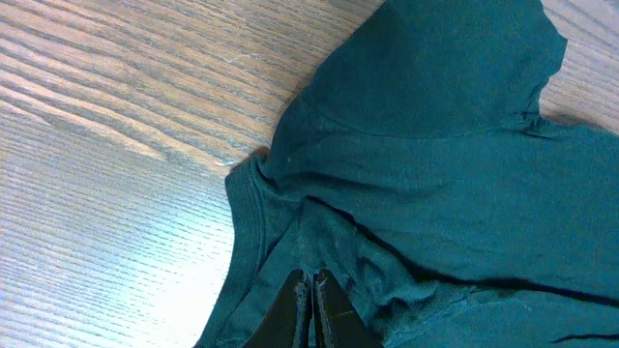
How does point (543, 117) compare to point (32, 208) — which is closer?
point (32, 208)

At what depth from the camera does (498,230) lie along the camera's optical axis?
245 mm

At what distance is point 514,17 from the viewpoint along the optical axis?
0.779 ft

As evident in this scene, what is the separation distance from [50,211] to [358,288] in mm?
218

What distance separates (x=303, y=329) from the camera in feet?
0.252

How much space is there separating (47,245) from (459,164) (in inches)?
11.62

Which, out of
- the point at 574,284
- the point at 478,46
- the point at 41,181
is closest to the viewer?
the point at 41,181

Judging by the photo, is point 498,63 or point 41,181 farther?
point 498,63

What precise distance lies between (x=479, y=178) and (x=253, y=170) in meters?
0.171

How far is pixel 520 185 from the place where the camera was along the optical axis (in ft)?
0.805

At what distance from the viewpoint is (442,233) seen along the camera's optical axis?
0.240 meters

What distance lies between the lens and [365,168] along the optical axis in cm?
23.0

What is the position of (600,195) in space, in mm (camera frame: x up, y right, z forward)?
(-17, 235, 253)

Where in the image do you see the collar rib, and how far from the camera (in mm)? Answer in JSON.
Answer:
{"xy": [253, 227], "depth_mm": 222}

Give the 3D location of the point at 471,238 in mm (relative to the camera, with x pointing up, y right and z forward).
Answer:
(-50, 124, 243)

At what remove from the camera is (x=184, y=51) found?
0.693 feet

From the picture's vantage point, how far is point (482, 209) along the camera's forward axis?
0.243 m

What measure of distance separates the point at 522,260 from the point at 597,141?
11.3cm
